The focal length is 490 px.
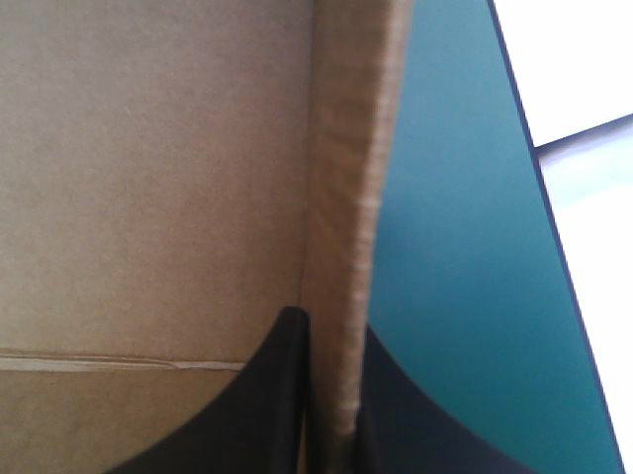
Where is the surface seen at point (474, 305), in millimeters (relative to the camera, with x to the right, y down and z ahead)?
(61, 35, 189)

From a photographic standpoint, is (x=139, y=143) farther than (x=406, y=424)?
Yes

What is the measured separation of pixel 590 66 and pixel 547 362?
11.5 centimetres

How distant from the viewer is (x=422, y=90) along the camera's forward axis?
0.174 m

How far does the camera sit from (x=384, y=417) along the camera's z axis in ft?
0.242

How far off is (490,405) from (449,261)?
0.062m

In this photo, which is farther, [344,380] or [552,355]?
[552,355]

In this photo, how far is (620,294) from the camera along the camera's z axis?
7.81 inches

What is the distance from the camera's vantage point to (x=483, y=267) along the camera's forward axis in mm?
187

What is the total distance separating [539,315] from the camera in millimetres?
192

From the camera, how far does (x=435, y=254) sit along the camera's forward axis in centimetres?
18.4

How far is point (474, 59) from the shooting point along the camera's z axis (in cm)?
17.4

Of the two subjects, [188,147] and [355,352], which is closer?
[355,352]

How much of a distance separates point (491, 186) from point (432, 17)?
64mm

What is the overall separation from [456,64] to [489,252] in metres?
0.070

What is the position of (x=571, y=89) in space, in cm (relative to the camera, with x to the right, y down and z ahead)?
(9.5, -4.6, 18.3)

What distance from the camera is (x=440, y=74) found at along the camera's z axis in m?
0.173
